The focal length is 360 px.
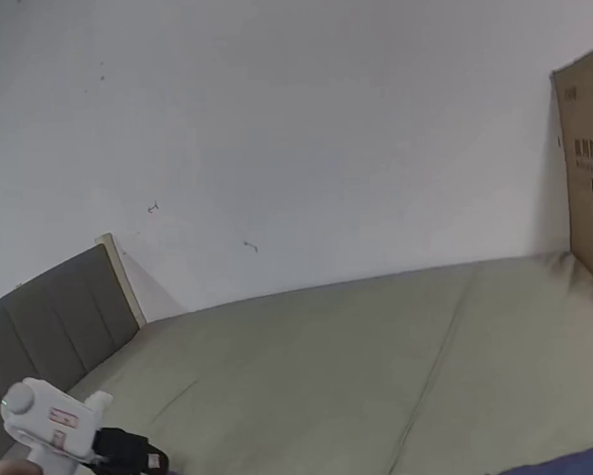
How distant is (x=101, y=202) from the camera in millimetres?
1330

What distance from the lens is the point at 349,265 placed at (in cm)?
105.1

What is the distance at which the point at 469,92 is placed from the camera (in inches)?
32.66

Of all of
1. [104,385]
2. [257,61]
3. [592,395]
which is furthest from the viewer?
[257,61]

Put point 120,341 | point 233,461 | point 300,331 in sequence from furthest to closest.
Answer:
point 120,341 > point 300,331 > point 233,461

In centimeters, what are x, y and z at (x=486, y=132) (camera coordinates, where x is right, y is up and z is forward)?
(46.5, 29.6, 83.5)

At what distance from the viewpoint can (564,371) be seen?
1.225 ft

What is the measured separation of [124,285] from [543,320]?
1.388m

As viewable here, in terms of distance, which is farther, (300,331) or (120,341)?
(120,341)

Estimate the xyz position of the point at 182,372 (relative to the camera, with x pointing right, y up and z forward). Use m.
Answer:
(-0.278, -0.293, 0.787)

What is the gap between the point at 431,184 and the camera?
91.8 cm

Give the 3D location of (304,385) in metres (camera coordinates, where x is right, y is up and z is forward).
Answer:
(0.007, -0.243, 0.570)

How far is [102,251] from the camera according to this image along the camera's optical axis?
1294 mm

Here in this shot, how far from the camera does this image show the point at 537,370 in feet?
1.314

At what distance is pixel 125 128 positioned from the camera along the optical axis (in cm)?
121.4

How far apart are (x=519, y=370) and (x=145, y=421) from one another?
2.226 feet

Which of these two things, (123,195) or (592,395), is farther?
(123,195)

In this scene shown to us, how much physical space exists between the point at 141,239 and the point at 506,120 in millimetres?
1234

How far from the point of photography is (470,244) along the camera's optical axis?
91.4cm

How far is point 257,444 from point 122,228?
43.78 inches

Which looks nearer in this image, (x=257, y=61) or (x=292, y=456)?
(x=292, y=456)

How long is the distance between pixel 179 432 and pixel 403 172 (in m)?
0.799

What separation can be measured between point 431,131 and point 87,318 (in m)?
1.219
